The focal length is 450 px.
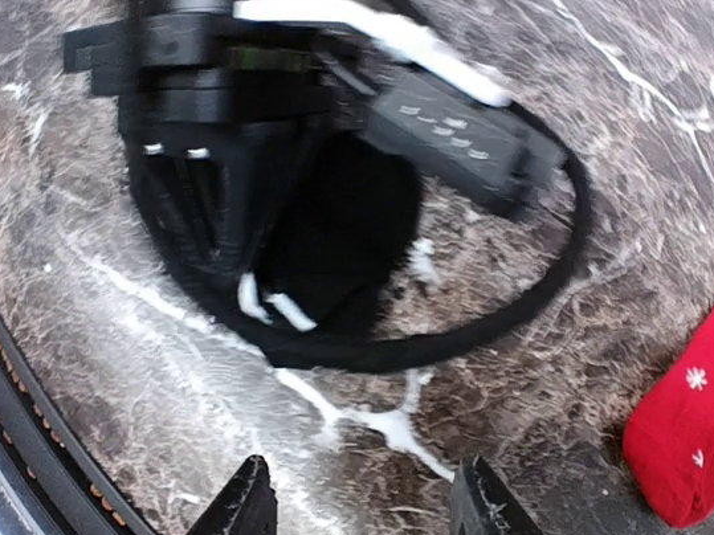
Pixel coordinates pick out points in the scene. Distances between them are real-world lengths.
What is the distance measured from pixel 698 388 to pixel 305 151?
7.63 inches

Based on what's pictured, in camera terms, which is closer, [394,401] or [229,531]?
[229,531]

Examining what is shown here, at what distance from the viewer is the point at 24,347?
0.188 m

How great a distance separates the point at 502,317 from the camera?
0.098 m

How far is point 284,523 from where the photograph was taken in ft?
0.550

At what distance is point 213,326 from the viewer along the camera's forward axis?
0.186 meters

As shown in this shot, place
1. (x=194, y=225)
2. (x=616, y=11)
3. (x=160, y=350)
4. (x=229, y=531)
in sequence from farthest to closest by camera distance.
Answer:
(x=616, y=11) → (x=160, y=350) → (x=194, y=225) → (x=229, y=531)

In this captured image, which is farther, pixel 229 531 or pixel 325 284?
pixel 325 284

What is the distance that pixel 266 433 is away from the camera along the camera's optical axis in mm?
176

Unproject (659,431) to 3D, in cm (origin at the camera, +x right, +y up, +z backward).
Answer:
(13.0, -7.1, -15.7)

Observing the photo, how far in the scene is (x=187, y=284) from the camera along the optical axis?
16.5 cm

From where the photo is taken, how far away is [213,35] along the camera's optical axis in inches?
3.75

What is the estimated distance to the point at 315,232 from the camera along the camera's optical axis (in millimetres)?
184

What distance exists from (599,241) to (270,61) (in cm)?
15.7

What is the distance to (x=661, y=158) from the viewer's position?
7.56 inches

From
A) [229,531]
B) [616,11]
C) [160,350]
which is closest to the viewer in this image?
[229,531]

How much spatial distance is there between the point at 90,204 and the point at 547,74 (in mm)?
241

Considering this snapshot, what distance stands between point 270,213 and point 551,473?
155 mm

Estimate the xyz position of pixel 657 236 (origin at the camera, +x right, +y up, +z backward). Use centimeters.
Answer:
(14.4, 1.5, -18.4)

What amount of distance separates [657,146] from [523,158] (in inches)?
5.82

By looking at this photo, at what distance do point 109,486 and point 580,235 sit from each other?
21.5 cm

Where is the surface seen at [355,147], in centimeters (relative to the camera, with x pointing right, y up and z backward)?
(-0.1, 5.1, -19.0)

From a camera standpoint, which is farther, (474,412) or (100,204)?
(100,204)
